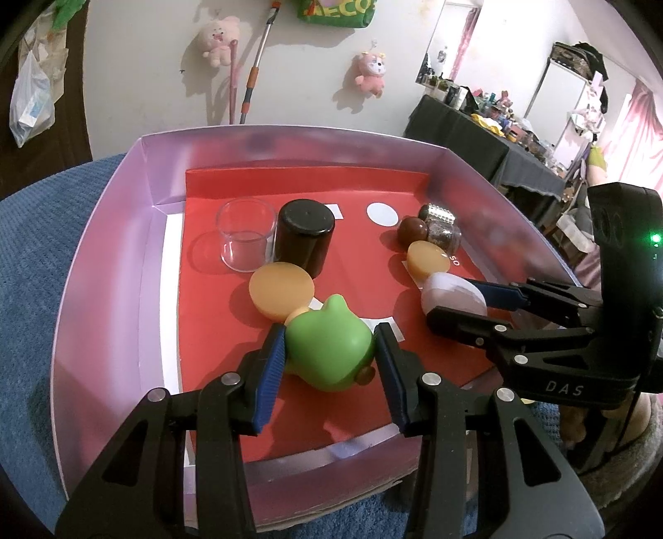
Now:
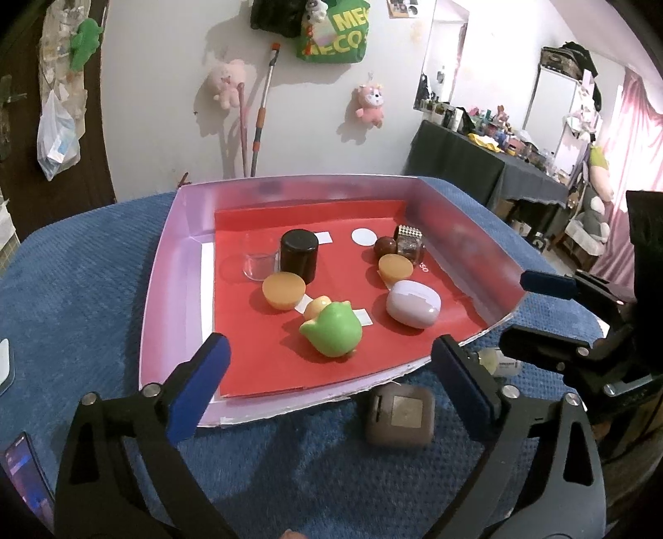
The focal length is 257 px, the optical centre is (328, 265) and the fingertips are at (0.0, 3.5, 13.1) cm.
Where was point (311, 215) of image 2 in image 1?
[313, 181]
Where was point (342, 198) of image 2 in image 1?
[352, 162]
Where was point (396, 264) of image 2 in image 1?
[429, 254]
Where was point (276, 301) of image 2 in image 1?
[267, 307]
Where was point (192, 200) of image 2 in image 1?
[156, 155]
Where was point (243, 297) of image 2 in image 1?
[220, 297]
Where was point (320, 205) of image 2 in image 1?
[324, 169]
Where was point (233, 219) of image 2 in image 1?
[211, 182]
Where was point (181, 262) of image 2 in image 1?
[138, 241]
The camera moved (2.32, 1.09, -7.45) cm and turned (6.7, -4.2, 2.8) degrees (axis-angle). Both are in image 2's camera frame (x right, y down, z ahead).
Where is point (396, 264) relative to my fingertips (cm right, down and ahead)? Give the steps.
Same point in image 1: (429, 254)
Lens distortion: small
Without the rotation = (429, 254) rotated by (-6.7, 4.2, -2.8) degrees = (452, 279)
Shift in x = 452 − 396 = 56 px
Pixels from centre = 452 − 328 = 124 px
Depth = (focal length × move right − pixels from centre × move ahead) ÷ shift = (257 × 2.32 − 124 × (-7.45)) ÷ 56 = (596.24 − (-923.8)) ÷ 56 = 1520.04 ÷ 56 = 27.1 cm
Right of the camera = (x − centre x) × depth ÷ focal length = (396 − 328) × 27.1 ÷ 257 = 7.2 cm
Down from the camera = (y − centre y) × depth ÷ focal length = (264 − 265) × 27.1 ÷ 257 = -0.1 cm
From the fingertips = (right, down, depth) − fingertips = (7.2, -0.1, 27.1) − (0.0, 3.5, 13.1) = (7.2, -3.6, 14.0) cm
Between the fingers? no
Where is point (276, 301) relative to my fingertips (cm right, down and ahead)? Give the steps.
Same point in image 1: (267, 307)
Lens distortion: small
Without the rotation = (267, 307) rotated by (-6.7, 4.2, -2.8) degrees = (288, 340)
Shift in y = 340 − 301 = 39 px
Pixels from centre = 340 − 265 = 75 px
Depth = (focal length × move down − pixels from centre × move ahead) ÷ shift = (257 × 1.09 − 75 × (-7.45)) ÷ 39 = (280.13 − (-558.75)) ÷ 39 = 838.88 ÷ 39 = 21.5 cm
Right of the camera ≈ -4.5 cm
Down from the camera ≈ 3.1 cm
From the fingertips = (right, down, depth) − fingertips = (-4.5, 3.1, 21.5) − (0.0, 3.5, 13.1) = (-4.5, -0.4, 8.4) cm
Between the fingers? no
